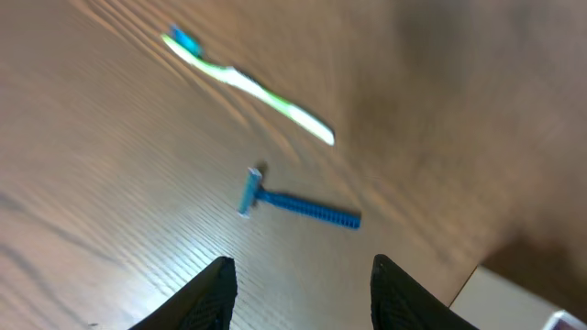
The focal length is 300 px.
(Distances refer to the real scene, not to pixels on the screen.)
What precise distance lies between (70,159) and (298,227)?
9.20 inches

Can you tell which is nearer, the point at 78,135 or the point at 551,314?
the point at 551,314

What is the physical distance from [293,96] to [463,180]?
0.19 meters

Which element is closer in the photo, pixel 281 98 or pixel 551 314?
pixel 551 314

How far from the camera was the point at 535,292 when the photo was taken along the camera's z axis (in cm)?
28.9

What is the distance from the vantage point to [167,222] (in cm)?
28.9

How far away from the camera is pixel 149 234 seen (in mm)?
288

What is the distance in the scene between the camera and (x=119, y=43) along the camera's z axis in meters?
0.29

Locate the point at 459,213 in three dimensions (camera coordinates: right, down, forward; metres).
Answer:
(0.160, 0.047, 0.290)

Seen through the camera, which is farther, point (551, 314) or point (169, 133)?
point (169, 133)

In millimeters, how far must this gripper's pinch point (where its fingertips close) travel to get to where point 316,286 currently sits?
212

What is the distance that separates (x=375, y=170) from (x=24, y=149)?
1.130ft

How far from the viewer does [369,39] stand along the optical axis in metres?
0.29

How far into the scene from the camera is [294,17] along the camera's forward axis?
292 millimetres

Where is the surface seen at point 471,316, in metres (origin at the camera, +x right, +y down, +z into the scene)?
(0.155, 0.134, 0.261)

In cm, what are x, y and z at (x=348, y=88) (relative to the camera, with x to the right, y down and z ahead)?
(5.2, -7.5, 29.1)

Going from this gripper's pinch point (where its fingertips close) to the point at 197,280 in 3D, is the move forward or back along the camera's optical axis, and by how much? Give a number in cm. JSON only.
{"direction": "back", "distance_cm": 2.4}

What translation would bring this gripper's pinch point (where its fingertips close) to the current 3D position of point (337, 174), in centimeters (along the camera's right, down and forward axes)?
(4.1, -2.5, 19.5)

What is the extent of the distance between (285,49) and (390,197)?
0.18 m

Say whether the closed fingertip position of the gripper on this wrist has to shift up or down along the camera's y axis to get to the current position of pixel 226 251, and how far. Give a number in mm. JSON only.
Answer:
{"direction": "down", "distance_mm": 50}

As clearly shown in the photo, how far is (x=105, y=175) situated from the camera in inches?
11.38

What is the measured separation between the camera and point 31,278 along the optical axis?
287mm

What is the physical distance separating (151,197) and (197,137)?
0.07 metres

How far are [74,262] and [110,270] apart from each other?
36 millimetres

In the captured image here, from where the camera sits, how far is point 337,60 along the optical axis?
0.29m
